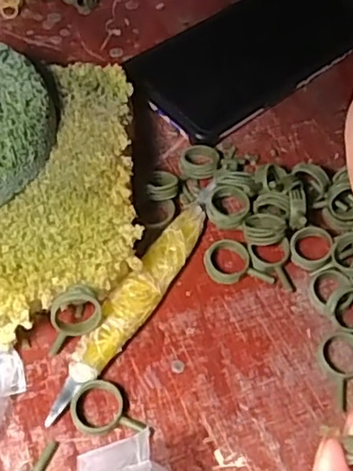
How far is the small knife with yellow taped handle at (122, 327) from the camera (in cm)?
26.9
